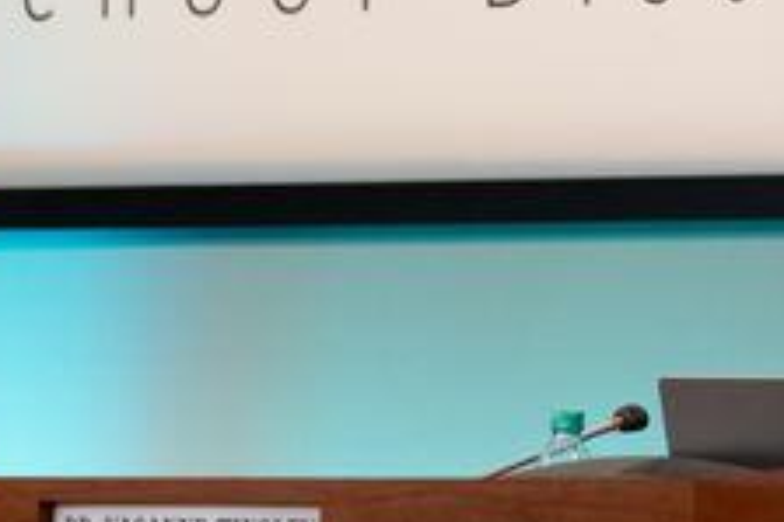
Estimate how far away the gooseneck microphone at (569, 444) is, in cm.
774.2
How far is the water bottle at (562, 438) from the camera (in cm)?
904.7
